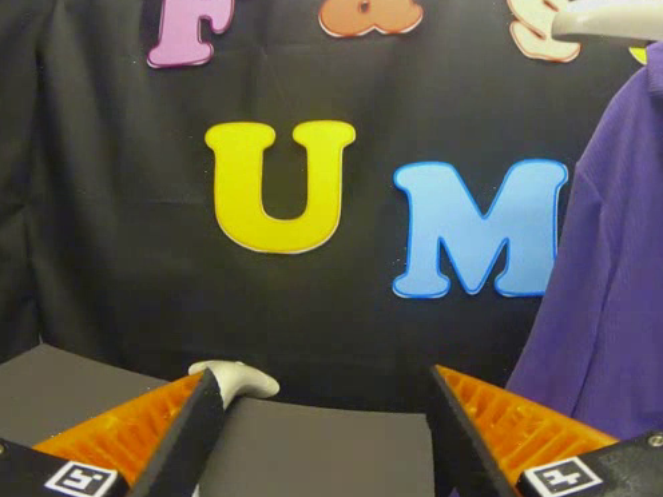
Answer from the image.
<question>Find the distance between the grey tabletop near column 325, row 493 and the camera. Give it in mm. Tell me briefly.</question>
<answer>Estimated at 321 mm.</answer>
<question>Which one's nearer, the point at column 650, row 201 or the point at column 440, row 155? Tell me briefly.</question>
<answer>Closer: the point at column 650, row 201</answer>
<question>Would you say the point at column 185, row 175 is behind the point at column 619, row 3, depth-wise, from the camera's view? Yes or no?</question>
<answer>Yes</answer>
